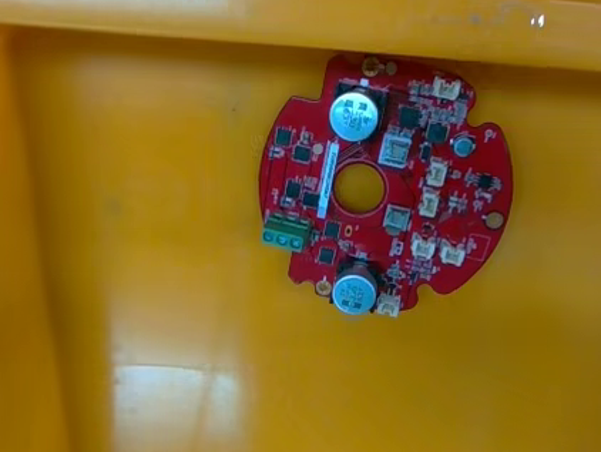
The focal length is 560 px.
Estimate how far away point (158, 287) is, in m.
0.23
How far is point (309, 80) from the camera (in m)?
0.19
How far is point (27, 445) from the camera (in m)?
0.22
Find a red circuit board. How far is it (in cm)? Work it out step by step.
Pixel: (445, 235)
Opposite edges: (263, 153), (508, 214)
Apparent size = √((508 − 263)² + (214 − 153)²) = 252 px
True size ≈ 9.0 cm
Depth = focal length × true size / apparent size = 560 × 9.0 / 252 = 20.0 cm
